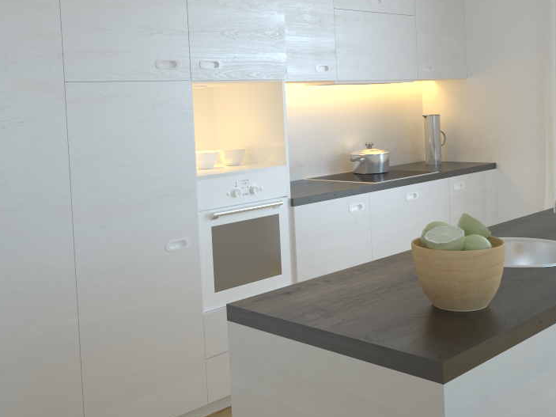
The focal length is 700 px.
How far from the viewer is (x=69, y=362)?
109 inches

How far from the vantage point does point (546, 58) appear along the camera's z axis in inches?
176

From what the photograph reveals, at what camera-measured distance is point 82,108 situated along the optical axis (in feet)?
8.86

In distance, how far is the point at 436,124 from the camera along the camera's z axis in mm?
4978

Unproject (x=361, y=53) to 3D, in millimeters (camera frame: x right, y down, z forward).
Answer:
(505, -929, 4140)

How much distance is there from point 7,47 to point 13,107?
0.22 meters

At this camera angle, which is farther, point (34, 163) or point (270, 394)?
point (34, 163)

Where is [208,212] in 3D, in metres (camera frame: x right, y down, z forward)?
(-0.32, 0.02, 3.20)

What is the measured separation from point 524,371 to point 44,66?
6.43 ft

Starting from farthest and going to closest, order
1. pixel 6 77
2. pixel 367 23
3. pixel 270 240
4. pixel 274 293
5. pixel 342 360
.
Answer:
pixel 367 23
pixel 270 240
pixel 6 77
pixel 274 293
pixel 342 360

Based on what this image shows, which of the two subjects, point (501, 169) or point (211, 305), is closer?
point (211, 305)

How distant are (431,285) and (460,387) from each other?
28 cm

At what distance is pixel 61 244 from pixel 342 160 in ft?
7.84

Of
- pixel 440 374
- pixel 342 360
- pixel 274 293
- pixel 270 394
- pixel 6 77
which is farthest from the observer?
pixel 6 77

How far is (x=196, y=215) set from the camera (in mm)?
3127

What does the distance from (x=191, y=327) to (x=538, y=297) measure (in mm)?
1831

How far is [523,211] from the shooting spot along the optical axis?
481 cm

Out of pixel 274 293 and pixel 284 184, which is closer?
pixel 274 293

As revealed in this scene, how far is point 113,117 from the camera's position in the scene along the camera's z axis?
280cm

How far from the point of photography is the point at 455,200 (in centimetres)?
457

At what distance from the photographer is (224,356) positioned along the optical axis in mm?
3302

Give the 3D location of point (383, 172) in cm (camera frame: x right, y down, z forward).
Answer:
(68, -23, 455)

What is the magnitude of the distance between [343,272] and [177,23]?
153cm
